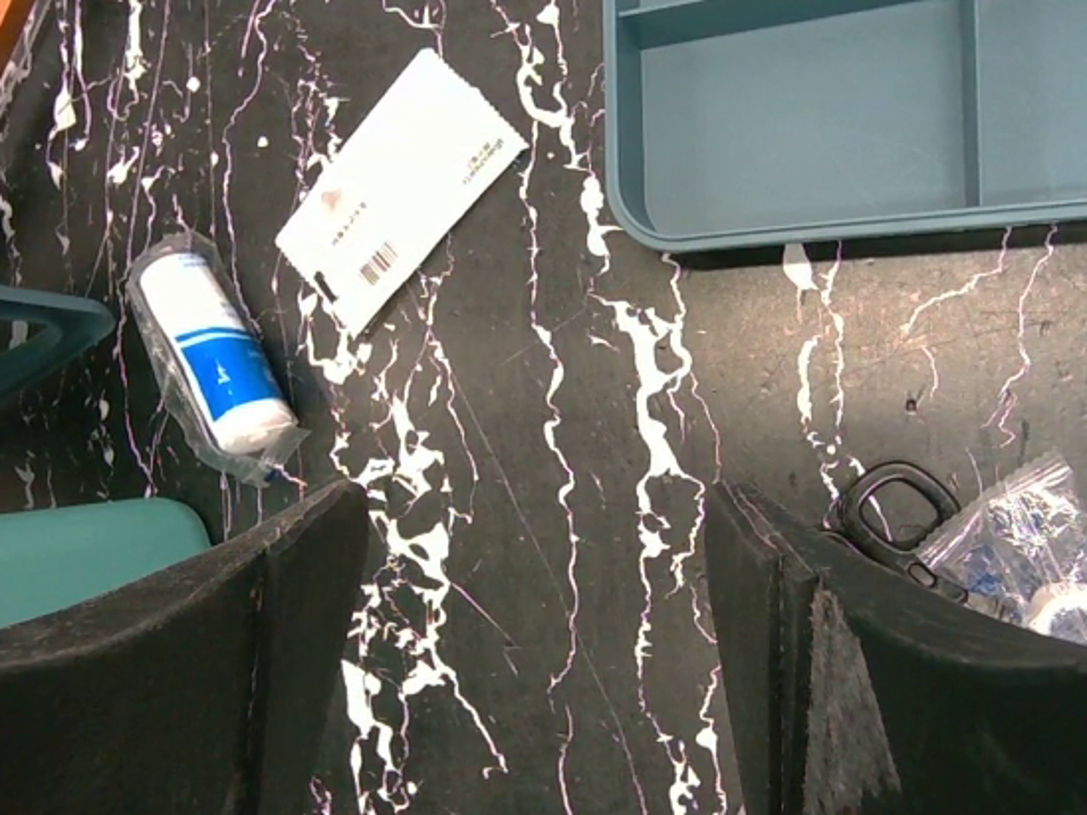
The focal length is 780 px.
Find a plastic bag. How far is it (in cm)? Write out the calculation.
Location: (207, 310)
Opposite edges: (151, 245), (267, 482)
Apparent size = √((267 − 151)² + (482 − 245)²) = 264 px
Real size ≈ 10.7 cm
Distance = focal length × real size ÷ apparent size = 780 × 10.7 ÷ 264 = 31.6 cm
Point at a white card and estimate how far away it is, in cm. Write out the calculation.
Location: (431, 143)
Opposite edges: (310, 283), (479, 91)
Apparent size = √((479 − 310)² + (283 − 91)²) = 256 px
Real size ≈ 10.2 cm
Distance = focal length × real size ÷ apparent size = 780 × 10.2 ÷ 256 = 31.1 cm
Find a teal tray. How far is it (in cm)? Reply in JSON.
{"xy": [820, 82], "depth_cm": 25.0}
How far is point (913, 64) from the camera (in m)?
0.24
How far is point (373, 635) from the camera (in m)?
0.31
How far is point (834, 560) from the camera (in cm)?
10.0
